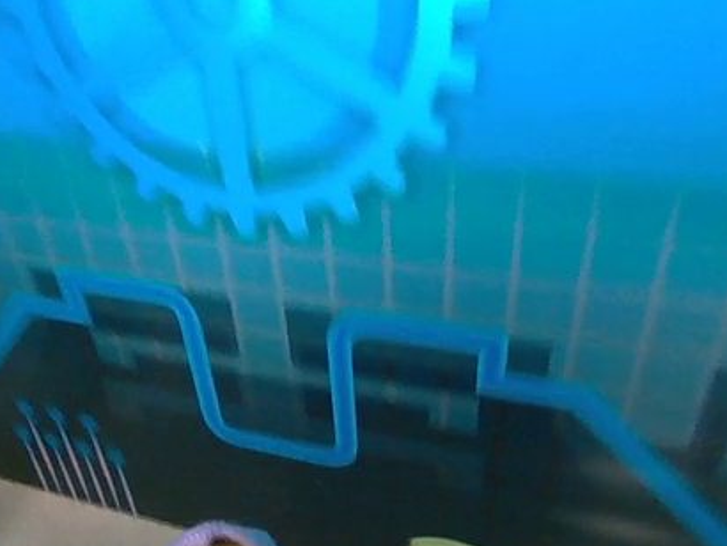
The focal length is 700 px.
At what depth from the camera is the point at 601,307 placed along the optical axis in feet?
1.287

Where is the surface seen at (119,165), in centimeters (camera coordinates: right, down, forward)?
(-15.7, -6.9, 44.4)

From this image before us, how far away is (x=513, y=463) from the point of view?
47.7 centimetres

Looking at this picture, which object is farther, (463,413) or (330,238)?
(463,413)

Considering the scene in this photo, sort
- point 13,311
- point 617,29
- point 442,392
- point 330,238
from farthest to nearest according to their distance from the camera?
point 13,311 → point 442,392 → point 330,238 → point 617,29

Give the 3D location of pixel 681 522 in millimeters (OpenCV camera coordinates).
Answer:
(211, 165, 459)

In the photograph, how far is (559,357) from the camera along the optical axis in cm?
41.9

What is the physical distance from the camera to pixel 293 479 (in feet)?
1.843

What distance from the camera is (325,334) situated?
46.6 cm

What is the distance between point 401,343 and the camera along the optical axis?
0.451 metres

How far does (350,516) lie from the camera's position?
22.21 inches

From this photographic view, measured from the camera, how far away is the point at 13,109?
1.458 feet

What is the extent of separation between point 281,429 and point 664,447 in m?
0.271

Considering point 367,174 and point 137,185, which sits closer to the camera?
point 367,174

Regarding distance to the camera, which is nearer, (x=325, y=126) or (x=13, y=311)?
(x=325, y=126)

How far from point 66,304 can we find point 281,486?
9.04 inches

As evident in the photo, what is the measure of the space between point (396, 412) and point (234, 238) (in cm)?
16.5

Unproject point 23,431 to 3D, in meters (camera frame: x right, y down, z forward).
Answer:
(-0.333, 0.155, 0.653)

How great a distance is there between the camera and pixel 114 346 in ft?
1.776

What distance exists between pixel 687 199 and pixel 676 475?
0.631ft

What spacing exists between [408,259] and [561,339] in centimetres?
10.1

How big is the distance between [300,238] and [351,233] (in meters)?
0.035

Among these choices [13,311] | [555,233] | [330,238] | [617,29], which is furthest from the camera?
[13,311]
